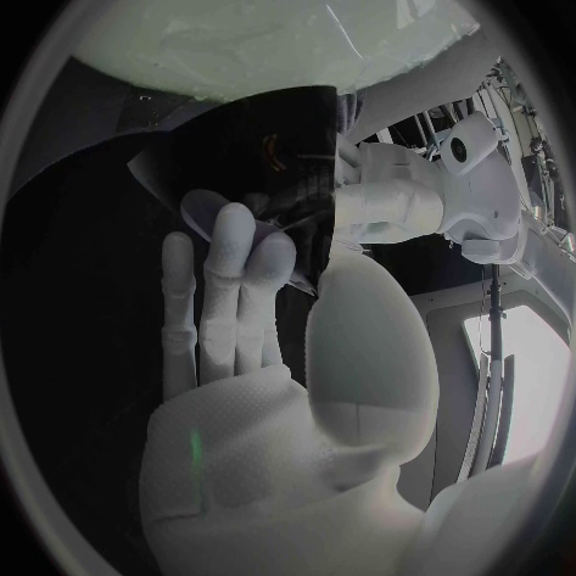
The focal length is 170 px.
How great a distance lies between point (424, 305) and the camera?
196.9 cm

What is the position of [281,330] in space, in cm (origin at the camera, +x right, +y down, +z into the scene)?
(-2.7, 15.6, 74.0)

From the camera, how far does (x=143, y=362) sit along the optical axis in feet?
1.013

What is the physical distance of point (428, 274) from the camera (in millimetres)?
2055

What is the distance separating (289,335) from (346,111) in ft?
2.360

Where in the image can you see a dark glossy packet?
[273, 163]

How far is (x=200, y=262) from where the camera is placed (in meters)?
0.470

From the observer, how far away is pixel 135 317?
1.017 ft

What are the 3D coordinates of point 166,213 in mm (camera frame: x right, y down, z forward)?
(-362, -179, 390)

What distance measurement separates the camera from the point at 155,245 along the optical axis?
1.191 feet

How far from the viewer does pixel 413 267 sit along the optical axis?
2.181 metres

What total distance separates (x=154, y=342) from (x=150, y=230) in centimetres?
25.0

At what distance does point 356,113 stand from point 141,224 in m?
0.530

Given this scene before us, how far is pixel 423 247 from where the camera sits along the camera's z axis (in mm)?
2001
